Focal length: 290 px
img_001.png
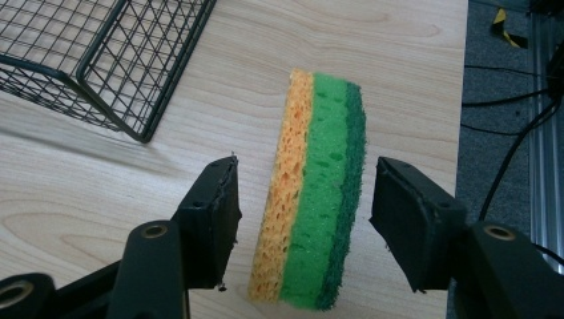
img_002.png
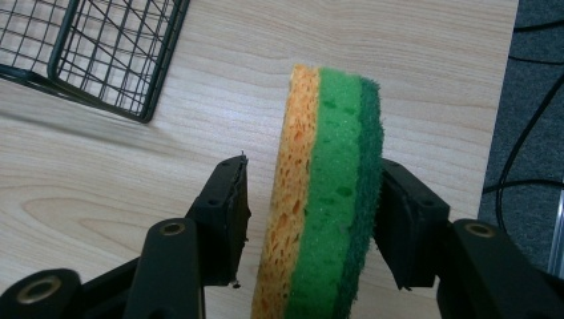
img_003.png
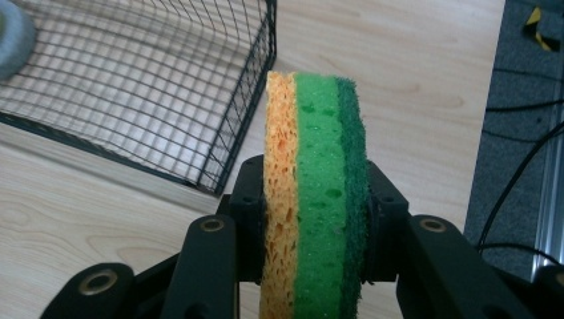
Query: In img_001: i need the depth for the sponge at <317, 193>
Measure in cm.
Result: 8.2
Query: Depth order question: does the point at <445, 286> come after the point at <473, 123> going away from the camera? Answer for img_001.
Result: no
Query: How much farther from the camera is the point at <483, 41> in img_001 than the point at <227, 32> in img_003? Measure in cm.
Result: 69.1
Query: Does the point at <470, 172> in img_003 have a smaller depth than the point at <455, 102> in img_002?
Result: no
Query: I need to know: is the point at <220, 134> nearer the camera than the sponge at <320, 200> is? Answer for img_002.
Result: no
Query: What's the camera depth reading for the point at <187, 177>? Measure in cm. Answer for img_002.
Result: 17.5
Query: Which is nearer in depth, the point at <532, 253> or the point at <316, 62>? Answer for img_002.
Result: point at <316, 62>
